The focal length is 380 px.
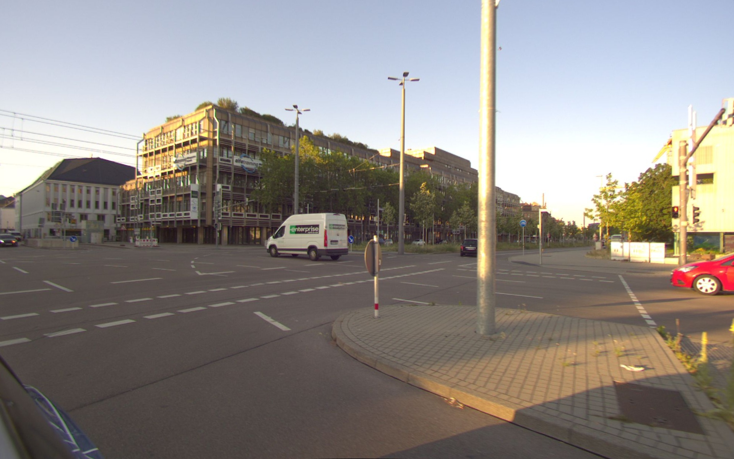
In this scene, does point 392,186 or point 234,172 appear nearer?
point 234,172

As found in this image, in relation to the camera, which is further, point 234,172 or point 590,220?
point 234,172

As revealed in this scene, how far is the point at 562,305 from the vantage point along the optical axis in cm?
925

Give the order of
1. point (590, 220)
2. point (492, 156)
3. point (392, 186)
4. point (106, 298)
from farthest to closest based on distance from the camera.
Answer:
point (392, 186) → point (590, 220) → point (106, 298) → point (492, 156)

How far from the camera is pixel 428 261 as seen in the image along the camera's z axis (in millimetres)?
27044

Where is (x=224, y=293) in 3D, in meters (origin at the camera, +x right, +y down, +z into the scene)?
(-3.57, 1.67, 10.00)

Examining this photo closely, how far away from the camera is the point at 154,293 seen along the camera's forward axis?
32.0ft

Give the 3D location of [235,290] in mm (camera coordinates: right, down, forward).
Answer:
(-3451, 1670, 10489)

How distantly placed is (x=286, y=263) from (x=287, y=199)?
47826 mm

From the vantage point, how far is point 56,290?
1003 centimetres

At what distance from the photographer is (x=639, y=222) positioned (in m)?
53.5

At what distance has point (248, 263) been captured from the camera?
20.6 meters

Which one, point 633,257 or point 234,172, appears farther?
point 234,172

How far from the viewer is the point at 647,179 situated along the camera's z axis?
247 feet

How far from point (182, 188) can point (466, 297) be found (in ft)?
204

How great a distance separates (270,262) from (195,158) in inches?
1664

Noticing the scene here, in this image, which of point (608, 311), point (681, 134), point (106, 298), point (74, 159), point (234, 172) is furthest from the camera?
point (234, 172)

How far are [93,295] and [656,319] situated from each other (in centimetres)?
1250

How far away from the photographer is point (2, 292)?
31.5 ft

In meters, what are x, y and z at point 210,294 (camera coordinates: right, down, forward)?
(-3.88, 1.65, 9.84)

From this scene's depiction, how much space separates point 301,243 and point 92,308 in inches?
591

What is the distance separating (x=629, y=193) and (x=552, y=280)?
37.6 metres

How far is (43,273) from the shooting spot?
45.1ft
